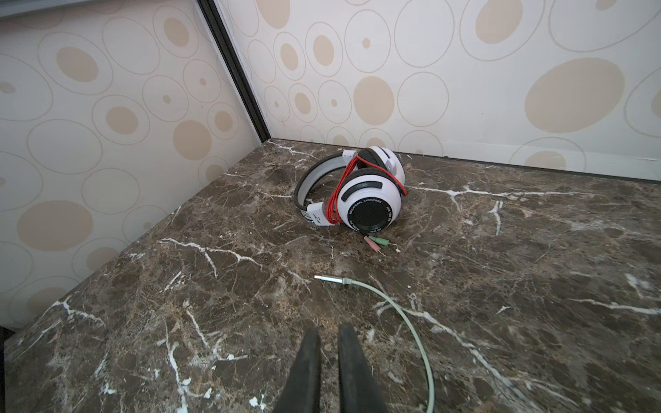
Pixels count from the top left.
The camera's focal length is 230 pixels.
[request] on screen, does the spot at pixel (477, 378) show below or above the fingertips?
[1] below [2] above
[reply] [1] below
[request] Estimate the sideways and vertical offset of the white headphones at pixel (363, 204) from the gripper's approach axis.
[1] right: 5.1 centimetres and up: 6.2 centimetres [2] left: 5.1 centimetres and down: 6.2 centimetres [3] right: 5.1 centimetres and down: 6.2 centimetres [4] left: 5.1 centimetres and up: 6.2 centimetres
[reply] [3] right: 5.1 centimetres and down: 6.2 centimetres
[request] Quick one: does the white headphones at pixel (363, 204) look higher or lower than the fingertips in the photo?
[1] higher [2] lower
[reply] [1] higher
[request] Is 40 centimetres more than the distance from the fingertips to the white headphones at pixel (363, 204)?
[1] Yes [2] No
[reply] [1] Yes
